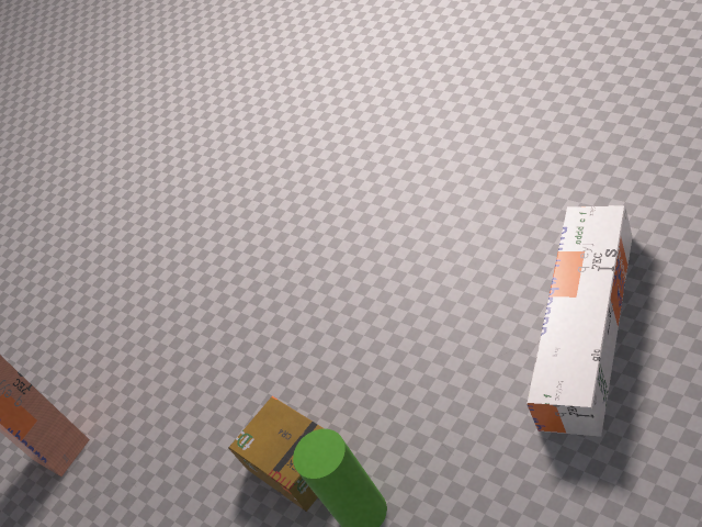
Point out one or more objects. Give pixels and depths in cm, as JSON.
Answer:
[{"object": "box", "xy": [581, 322], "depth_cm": 73.1}, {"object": "cylinder", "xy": [339, 480], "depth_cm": 67.3}]

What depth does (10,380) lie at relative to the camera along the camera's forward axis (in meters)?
0.794

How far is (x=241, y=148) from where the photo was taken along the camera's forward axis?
1062mm

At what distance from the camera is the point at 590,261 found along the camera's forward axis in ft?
2.502

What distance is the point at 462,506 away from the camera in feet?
2.349

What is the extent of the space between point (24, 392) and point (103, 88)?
535 mm

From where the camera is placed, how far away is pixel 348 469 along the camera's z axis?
0.676m

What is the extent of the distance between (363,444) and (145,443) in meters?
0.200

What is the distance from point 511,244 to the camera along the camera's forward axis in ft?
2.794

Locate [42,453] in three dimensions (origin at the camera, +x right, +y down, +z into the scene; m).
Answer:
(-0.259, 0.160, 0.838)

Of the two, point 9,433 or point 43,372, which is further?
point 43,372

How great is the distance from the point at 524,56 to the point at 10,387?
1.877 ft

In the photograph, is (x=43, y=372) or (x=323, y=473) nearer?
(x=323, y=473)

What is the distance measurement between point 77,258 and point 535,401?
54.4 centimetres

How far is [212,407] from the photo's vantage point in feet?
2.796

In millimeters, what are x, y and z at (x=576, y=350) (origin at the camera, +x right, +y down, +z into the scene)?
(159, 62, 718)

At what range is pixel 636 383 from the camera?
0.730m

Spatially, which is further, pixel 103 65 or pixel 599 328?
pixel 103 65
